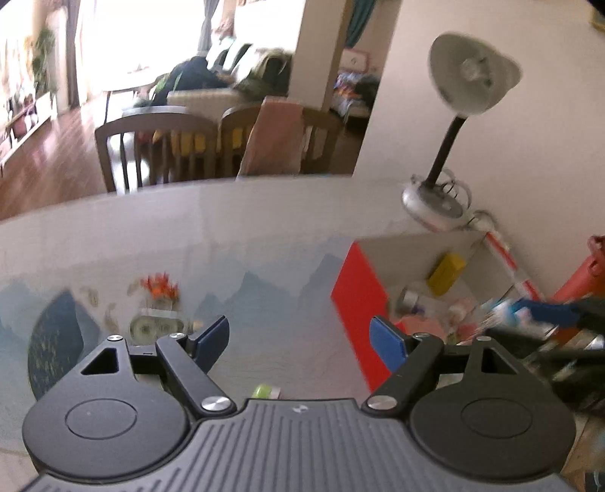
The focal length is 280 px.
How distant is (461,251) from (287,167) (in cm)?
76.1

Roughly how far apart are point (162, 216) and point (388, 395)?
0.472 m

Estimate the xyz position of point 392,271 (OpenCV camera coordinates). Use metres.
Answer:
(0.129, 0.025, 0.383)

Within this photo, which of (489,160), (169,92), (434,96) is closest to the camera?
(489,160)

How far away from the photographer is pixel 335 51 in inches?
63.76

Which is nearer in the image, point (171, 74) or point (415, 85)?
point (415, 85)

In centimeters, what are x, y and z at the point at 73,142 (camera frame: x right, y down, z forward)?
(-241.9, -118.3, 213.9)

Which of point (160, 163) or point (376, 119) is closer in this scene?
point (376, 119)

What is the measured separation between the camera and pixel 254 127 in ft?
2.929

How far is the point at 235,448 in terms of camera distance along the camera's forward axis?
4.4 centimetres

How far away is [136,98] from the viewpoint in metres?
1.881

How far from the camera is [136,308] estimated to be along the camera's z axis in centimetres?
31.8

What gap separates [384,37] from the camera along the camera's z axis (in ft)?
10.985

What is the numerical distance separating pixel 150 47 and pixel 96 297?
4.408m

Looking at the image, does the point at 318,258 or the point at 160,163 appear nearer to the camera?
the point at 318,258

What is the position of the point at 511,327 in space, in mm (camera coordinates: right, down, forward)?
(130, 46, 135)

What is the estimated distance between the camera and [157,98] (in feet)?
5.197

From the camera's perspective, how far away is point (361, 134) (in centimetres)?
303.0

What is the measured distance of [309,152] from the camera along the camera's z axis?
3.415 feet

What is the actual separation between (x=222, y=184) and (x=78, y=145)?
2.790 m

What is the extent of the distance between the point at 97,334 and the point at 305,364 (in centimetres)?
26.2

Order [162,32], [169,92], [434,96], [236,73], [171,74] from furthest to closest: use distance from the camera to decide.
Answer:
[162,32] > [236,73] > [171,74] > [169,92] > [434,96]

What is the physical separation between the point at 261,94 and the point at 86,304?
1.629 meters
